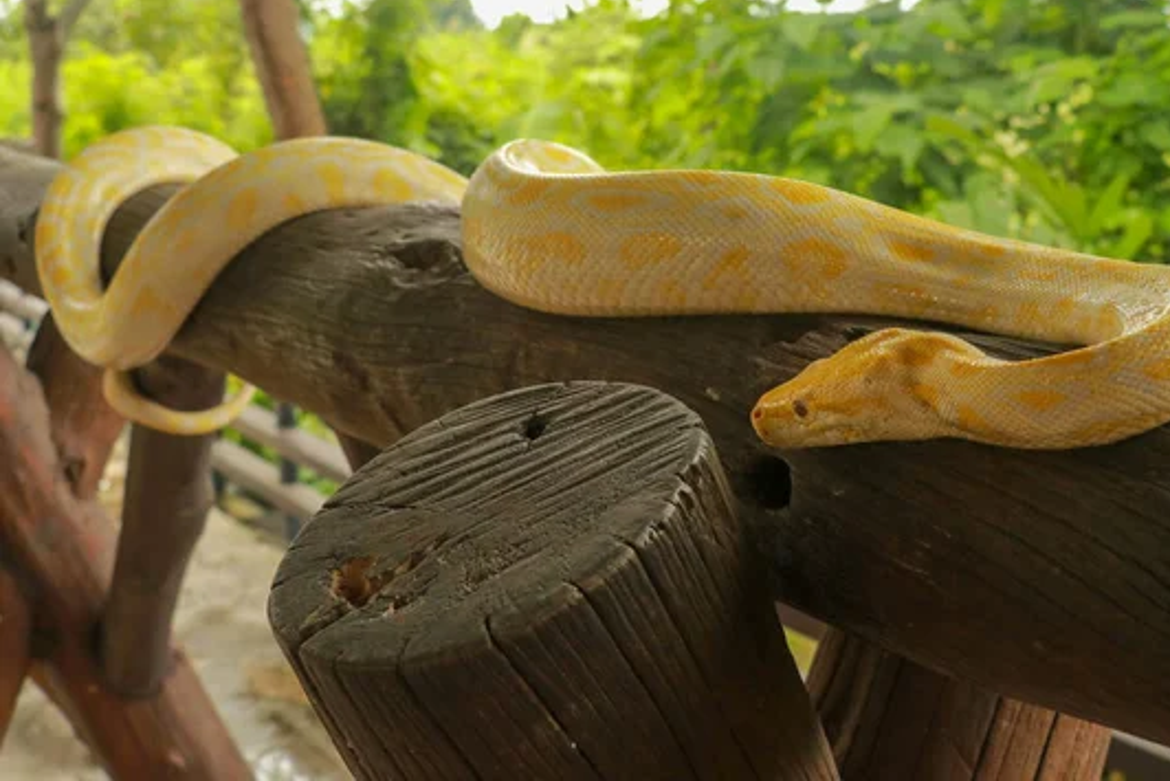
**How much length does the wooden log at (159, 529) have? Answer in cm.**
27.0 centimetres

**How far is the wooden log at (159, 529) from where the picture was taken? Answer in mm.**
1464 millimetres

